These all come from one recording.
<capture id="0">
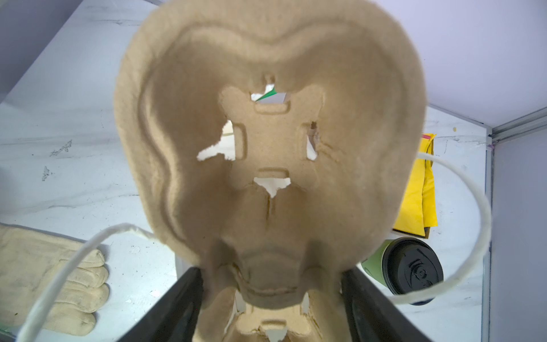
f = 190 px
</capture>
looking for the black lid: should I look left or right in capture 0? Right.
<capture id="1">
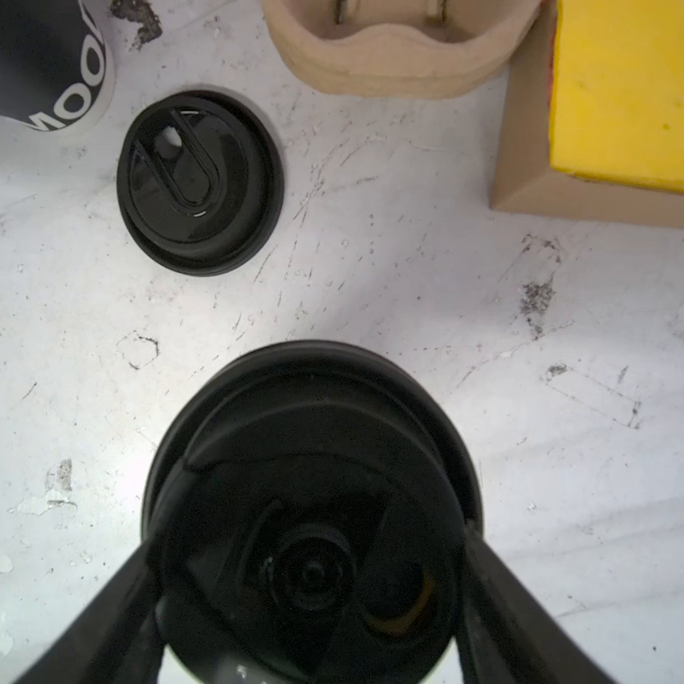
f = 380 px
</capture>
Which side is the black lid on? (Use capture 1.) Left.
